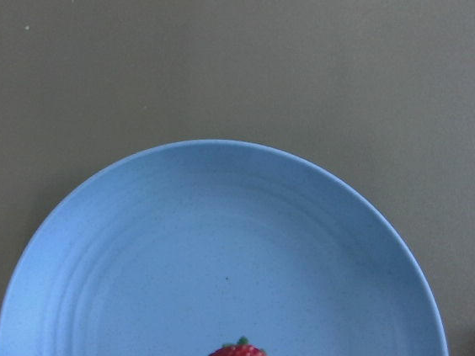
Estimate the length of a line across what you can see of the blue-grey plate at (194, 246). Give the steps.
True size: about 20.2 cm
Edge pixels: (21, 258), (413, 258)
Size in the image = 413 - 21 = 392 px
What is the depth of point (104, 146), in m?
0.24
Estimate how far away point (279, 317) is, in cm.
21.7
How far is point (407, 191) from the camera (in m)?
0.22
